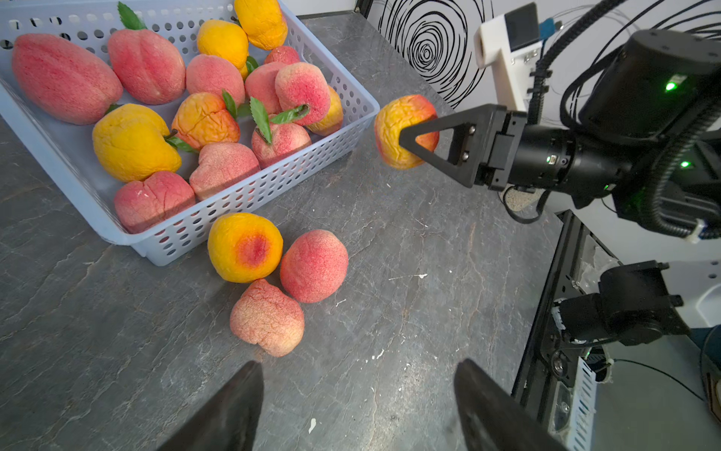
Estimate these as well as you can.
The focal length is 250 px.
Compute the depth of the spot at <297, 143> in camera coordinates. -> roughly 303 millimeters
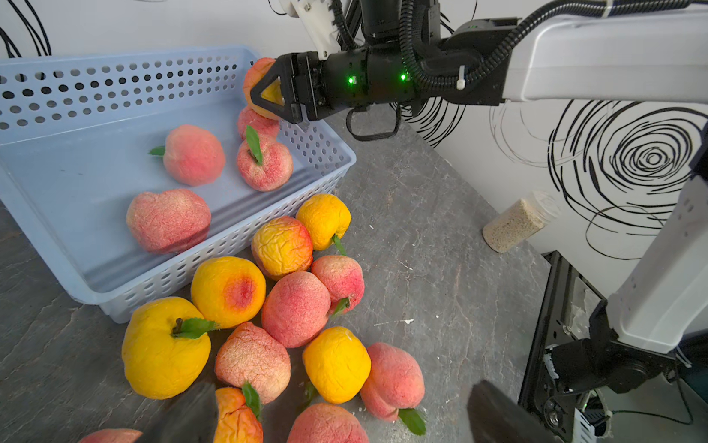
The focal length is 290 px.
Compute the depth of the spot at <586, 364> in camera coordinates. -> roughly 432 millimeters
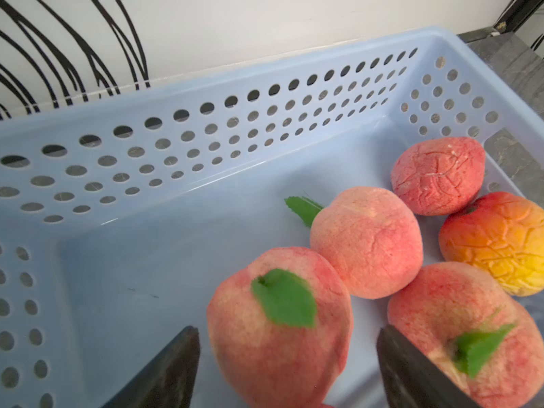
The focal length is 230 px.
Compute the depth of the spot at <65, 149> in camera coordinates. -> roughly 123 millimeters
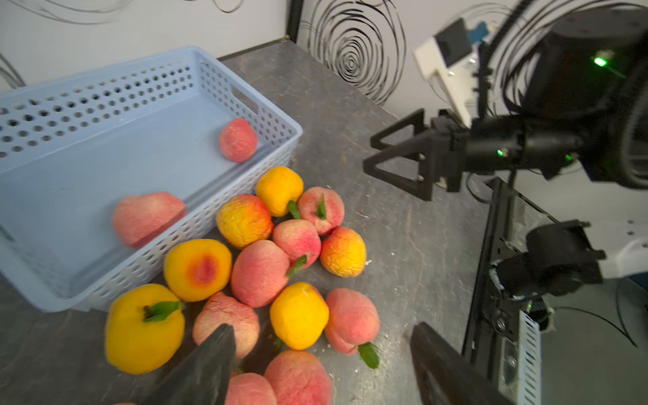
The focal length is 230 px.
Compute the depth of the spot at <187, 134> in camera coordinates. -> roughly 400 millimeters
